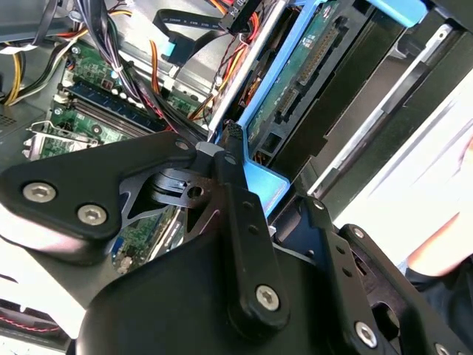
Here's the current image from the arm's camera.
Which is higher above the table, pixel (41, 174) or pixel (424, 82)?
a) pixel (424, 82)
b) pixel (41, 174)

b

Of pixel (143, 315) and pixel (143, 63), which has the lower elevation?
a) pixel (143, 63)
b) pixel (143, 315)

a

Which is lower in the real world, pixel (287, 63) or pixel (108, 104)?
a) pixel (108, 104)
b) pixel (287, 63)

a

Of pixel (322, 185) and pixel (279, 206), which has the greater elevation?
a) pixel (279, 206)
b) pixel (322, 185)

a

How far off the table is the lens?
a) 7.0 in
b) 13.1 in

b

